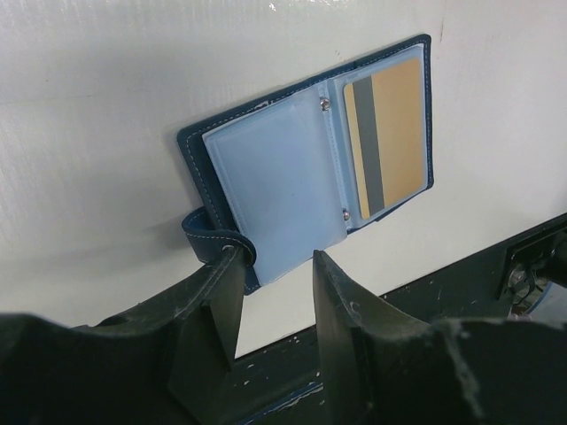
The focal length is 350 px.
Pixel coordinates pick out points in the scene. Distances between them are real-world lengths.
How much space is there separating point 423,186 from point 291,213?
0.107 meters

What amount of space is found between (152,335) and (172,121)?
117mm

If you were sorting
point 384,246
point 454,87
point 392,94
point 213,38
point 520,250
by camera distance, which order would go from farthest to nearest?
point 520,250, point 384,246, point 454,87, point 392,94, point 213,38

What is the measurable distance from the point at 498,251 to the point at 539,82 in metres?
0.166

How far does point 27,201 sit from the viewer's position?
0.135 metres

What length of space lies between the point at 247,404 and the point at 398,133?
21.4 centimetres

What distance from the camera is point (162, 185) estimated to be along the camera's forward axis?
6.25 inches

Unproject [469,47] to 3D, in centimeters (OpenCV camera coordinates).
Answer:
(11.9, -10.9, 22.2)

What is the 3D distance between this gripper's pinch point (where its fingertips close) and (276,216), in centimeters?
4.1

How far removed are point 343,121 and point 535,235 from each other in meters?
0.324

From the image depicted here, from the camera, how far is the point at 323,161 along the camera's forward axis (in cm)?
19.1

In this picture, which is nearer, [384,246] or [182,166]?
[182,166]

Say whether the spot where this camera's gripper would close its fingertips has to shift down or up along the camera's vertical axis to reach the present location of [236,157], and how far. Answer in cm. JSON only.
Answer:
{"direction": "up", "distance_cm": 4.3}

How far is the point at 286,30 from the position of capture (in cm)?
16.0

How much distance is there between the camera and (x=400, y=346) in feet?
0.125

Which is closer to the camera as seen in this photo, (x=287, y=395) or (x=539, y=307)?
(x=287, y=395)

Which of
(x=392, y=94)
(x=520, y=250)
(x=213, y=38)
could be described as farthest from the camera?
(x=520, y=250)

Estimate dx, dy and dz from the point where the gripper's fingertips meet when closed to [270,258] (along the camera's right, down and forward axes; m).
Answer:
(-0.005, 0.007, 0.044)

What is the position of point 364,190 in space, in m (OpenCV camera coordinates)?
(0.048, -0.015, 0.214)

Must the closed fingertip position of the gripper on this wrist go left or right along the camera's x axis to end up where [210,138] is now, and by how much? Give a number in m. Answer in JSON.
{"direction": "left", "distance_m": 0.029}

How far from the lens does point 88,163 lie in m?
0.140

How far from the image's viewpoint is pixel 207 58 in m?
0.147

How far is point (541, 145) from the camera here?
0.317m

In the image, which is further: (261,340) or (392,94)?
(261,340)

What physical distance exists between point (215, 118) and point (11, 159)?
3.13 inches

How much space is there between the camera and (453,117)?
0.790ft

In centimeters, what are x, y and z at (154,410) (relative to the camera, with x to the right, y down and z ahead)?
(-2.3, 3.4, 6.0)
